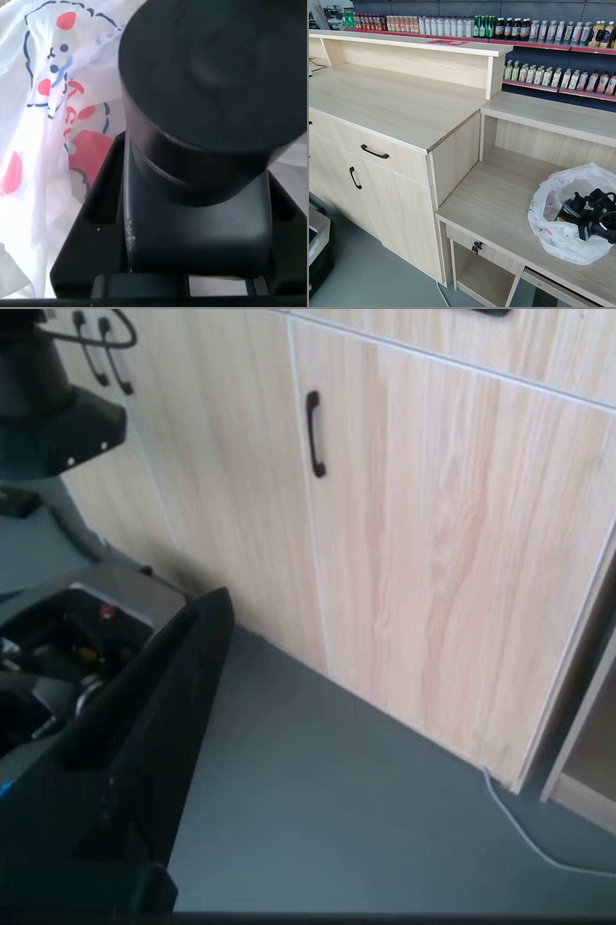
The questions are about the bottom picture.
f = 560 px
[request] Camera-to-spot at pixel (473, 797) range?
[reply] 1.039 meters.
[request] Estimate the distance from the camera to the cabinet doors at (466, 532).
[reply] 0.692 meters.
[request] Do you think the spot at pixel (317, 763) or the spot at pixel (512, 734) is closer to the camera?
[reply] The spot at pixel (512, 734).
